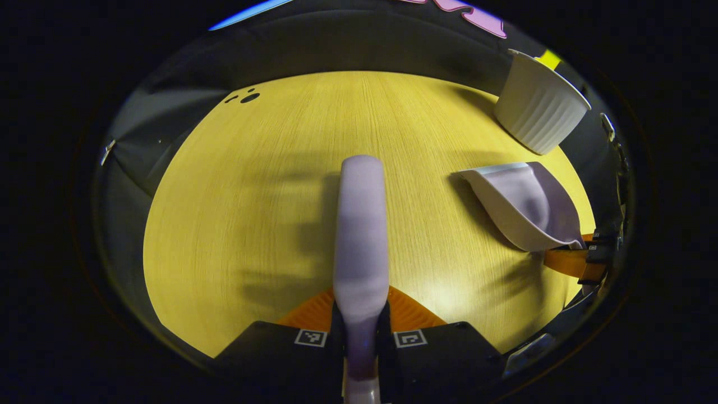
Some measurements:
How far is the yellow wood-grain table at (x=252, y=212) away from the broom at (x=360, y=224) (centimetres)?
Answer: about 14 cm
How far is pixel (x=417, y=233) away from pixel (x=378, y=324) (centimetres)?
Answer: about 11 cm
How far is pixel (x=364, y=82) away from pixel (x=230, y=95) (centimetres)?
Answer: about 43 cm
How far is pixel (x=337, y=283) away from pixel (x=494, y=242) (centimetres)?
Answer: about 18 cm
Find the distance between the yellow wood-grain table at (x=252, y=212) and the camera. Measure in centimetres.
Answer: about 18 cm
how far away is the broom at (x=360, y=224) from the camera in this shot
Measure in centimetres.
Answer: about 13 cm
